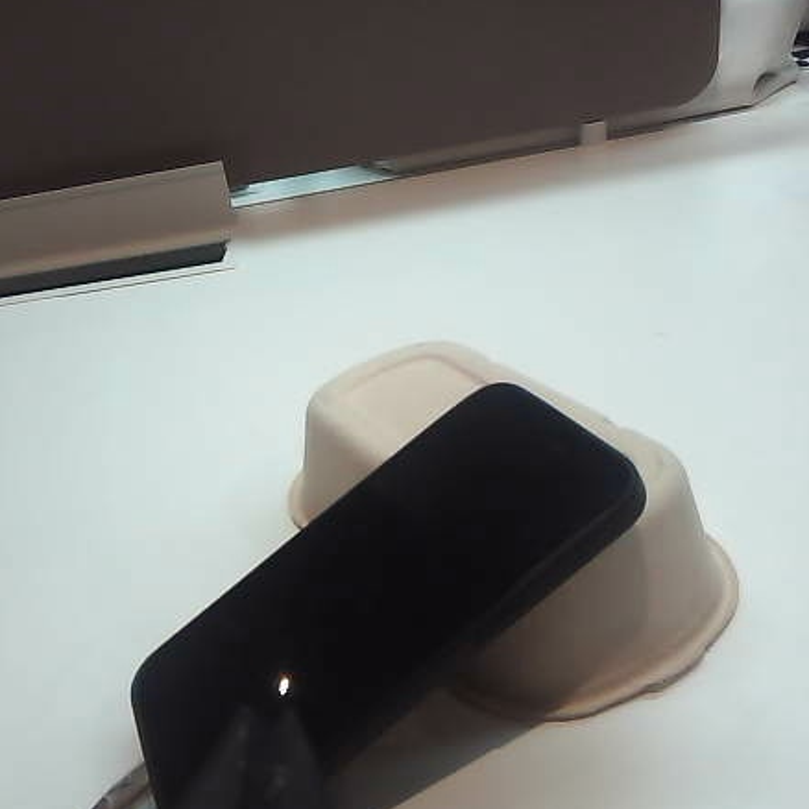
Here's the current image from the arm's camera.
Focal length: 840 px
Seen from the camera, the phone at 434,555 lies at a depth of 247mm.
A ruler laid along the phone at 434,555 would read about 163mm.
